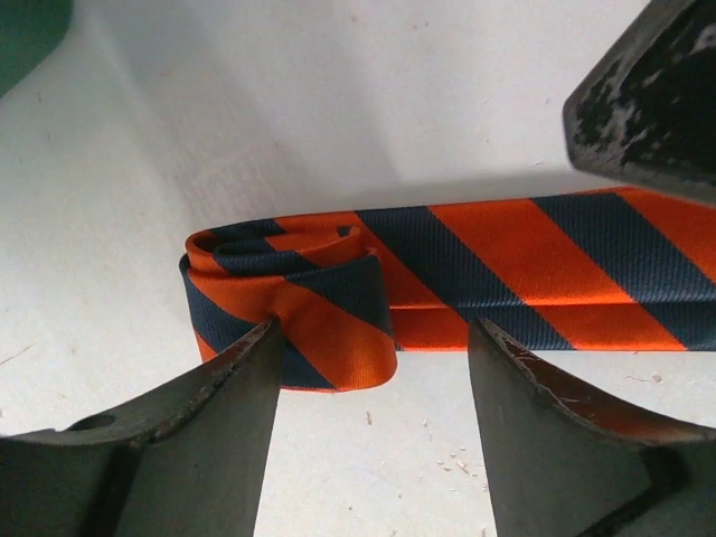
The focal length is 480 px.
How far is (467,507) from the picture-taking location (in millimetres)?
181

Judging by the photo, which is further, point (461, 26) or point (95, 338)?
point (95, 338)

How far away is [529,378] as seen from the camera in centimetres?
9.2

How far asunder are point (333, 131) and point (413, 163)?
2.9 cm

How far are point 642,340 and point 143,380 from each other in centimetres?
19.2

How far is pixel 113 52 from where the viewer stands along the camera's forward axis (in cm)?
17.9

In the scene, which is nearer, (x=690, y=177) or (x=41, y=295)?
(x=690, y=177)

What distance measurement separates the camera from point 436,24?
0.148m

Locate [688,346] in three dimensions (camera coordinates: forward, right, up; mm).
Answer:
(141, 101, -24)

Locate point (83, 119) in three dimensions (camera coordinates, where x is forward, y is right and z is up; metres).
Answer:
(0.188, -0.105, 0.057)

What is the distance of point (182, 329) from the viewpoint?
197 mm

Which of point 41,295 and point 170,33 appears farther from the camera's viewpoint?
point 41,295

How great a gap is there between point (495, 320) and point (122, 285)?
0.148 meters

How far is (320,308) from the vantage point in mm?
138

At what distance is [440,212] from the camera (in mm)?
154

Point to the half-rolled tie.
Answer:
(510,275)

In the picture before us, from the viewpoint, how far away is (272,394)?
0.129 metres

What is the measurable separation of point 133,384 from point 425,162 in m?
0.155
